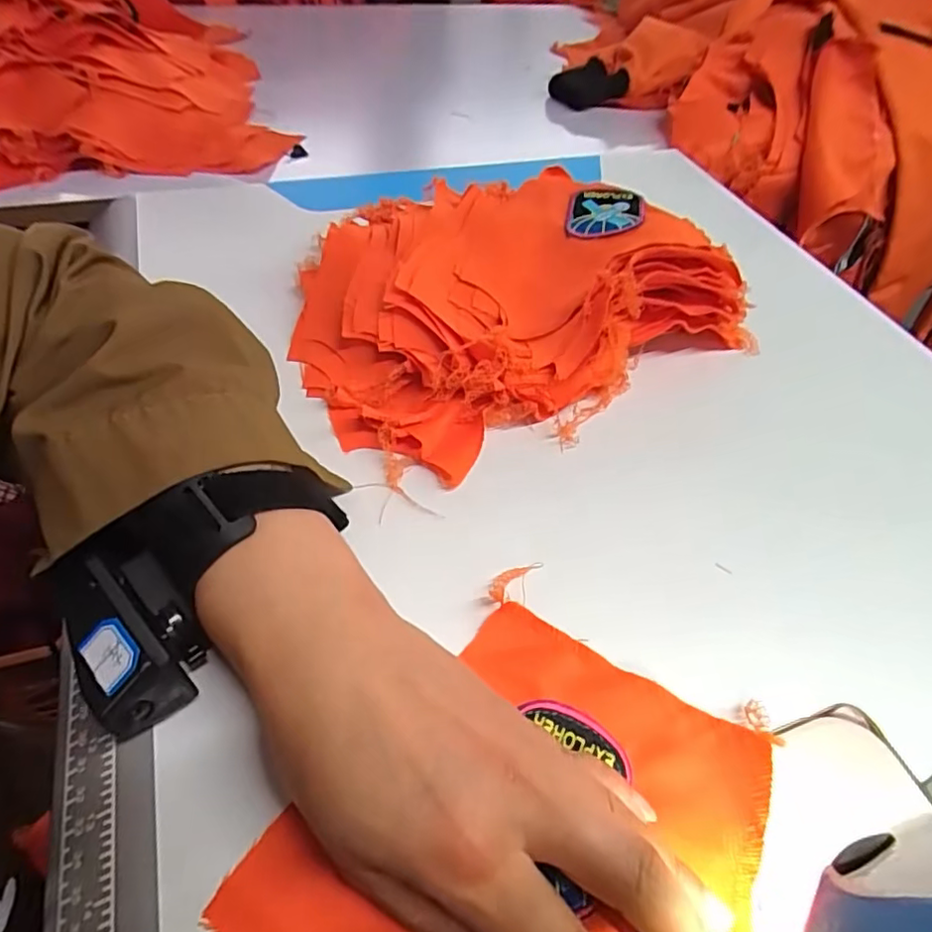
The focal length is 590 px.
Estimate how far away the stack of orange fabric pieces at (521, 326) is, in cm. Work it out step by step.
Endpoints: (304, 391), (706, 232)
Actual size ≈ 26.3 cm
Size in pixels = √((706 − 304)² + (391 − 232)²) = 432 px
Depth = focal length × actual size / size in pixels = 590 × 26.3 / 432 = 35.9 cm
